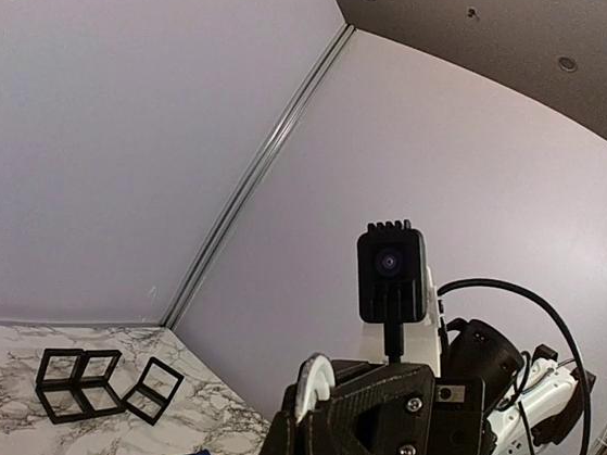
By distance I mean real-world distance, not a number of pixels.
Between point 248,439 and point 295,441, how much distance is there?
2.181ft

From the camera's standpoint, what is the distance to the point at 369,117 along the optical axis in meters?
0.844

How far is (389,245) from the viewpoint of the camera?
0.188 meters

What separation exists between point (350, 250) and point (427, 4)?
1834mm

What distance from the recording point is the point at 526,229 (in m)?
0.663

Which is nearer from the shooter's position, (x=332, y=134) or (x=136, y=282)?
(x=136, y=282)

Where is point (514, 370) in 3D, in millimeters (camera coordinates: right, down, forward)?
(146, 98, 211)

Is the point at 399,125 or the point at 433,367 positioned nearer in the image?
the point at 433,367

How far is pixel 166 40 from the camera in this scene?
1.780 ft

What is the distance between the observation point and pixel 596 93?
1.572m

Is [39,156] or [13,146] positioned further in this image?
[39,156]

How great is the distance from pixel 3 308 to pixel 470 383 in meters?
0.707

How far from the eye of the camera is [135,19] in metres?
0.474

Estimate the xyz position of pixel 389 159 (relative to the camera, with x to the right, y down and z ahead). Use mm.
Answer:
(194, -155, 805)

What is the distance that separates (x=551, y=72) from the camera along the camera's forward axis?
1.698m

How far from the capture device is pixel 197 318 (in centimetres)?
90.6

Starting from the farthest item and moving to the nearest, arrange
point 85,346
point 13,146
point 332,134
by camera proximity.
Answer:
point 332,134 → point 85,346 → point 13,146

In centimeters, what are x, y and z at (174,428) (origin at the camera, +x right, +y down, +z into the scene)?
(-22.2, 34.5, 53.9)

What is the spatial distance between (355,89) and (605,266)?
2.347 feet

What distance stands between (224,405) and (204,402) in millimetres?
50

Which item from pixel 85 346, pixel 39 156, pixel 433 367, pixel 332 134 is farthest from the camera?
pixel 332 134

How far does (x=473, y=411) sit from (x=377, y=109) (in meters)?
0.792

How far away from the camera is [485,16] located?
5.366 feet
